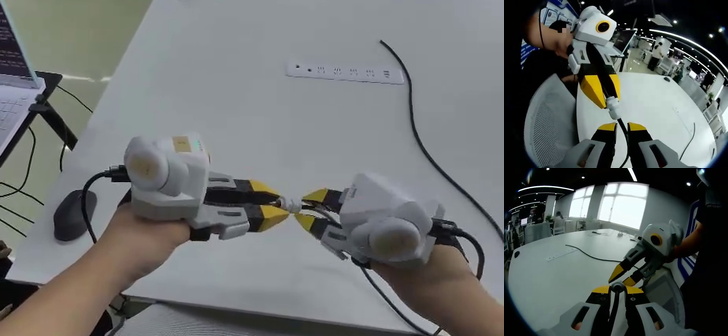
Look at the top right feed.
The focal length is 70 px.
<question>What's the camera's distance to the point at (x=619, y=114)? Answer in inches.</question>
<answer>It's about 4.0 inches away.</answer>
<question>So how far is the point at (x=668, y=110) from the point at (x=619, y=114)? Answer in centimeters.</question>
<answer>45.6 centimeters or so.</answer>
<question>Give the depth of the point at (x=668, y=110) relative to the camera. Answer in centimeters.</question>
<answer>Approximately 39.3 centimeters.</answer>
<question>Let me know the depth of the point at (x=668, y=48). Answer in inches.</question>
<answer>Its depth is about 162.0 inches.</answer>
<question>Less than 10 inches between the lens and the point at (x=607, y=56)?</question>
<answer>Yes.</answer>
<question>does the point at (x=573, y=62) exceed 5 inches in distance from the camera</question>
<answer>No.</answer>
